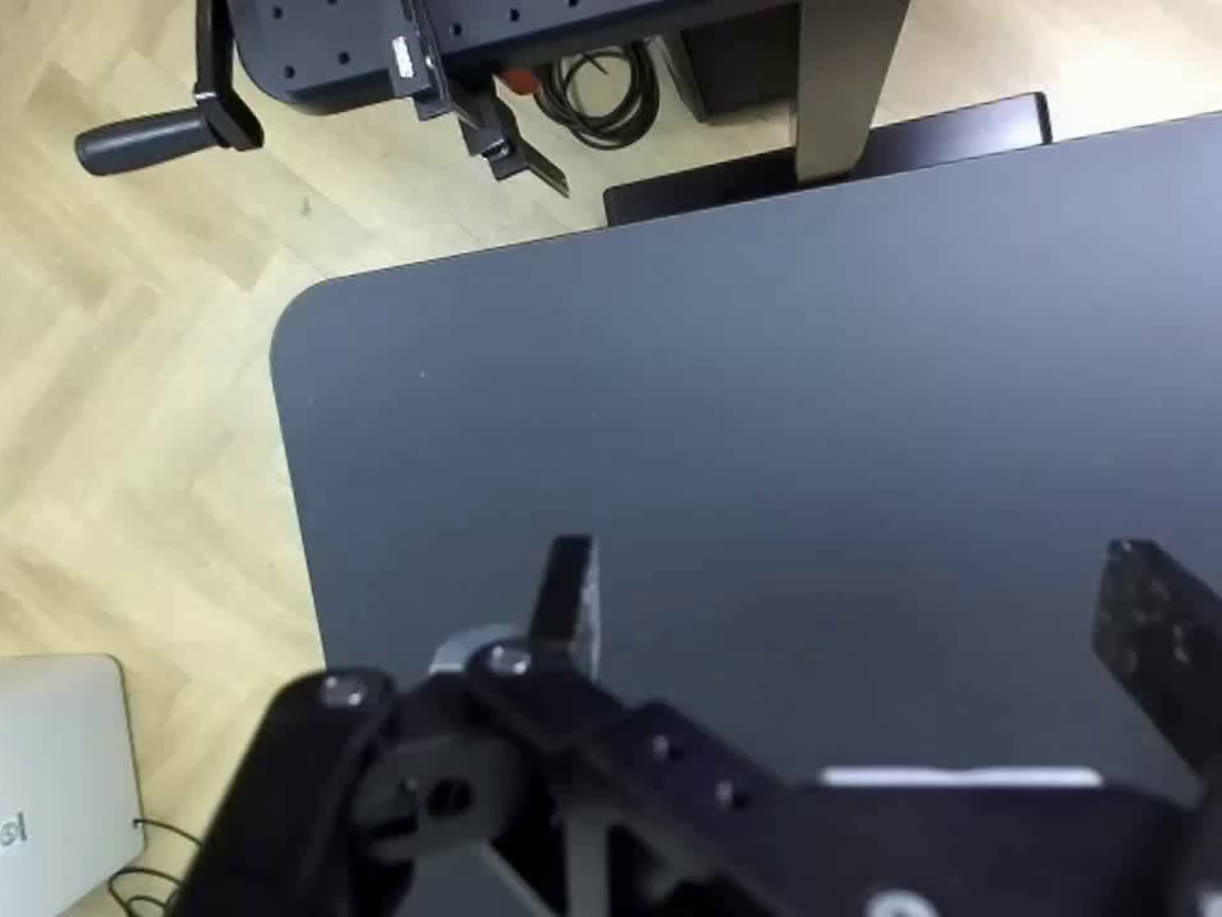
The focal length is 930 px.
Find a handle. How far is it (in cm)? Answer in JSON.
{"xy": [144, 142], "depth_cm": 60.8}
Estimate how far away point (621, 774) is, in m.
0.09
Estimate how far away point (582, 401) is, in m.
0.59
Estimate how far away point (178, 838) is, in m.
1.61
